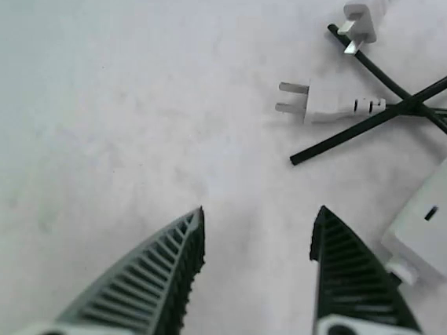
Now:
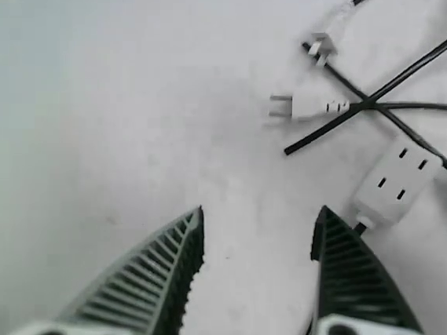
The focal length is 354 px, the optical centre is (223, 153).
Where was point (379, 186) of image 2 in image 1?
[426, 218]
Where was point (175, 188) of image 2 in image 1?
[136, 192]
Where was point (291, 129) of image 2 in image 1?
[302, 131]
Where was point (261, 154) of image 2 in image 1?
[259, 159]
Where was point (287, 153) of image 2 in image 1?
[293, 162]
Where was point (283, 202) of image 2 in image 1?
[282, 229]
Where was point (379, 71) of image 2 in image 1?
[429, 68]
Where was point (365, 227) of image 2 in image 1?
[400, 282]
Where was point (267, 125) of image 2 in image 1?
[271, 123]
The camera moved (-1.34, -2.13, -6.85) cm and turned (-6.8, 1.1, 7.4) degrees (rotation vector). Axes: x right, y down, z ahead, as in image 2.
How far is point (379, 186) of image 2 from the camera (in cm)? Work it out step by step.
In image 1: (426, 218)
Lens distortion: small
Without the rotation = (426, 218) rotated by (6.8, -1.1, -7.4) degrees = (419, 149)
Disparity in x = 419 - 379 = 40 px
Pixels from centre = 419 - 223 = 196 px
Depth = (focal length * move right - pixels from centre * move ahead) / disparity = (354 * (-1.34) - 196 * (-6.85)) / 40 = (-474.36 - (-1342.6)) / 40 = 868.24 / 40 = 21.7 cm
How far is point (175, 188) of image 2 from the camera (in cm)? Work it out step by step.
In image 1: (136, 192)
Lens distortion: small
Without the rotation = (136, 192) rotated by (6.8, -1.1, -7.4) degrees = (133, 161)
Disparity in x = 133 - 175 = -42 px
Pixels from centre = 133 - 223 = -90 px
Depth = (focal length * move right - pixels from centre * move ahead) / disparity = (354 * (-1.34) - (-90) * (-6.85)) / (-42) = (-474.36 - 616.5) / (-42) = -1090.86 / (-42) = 26.0 cm
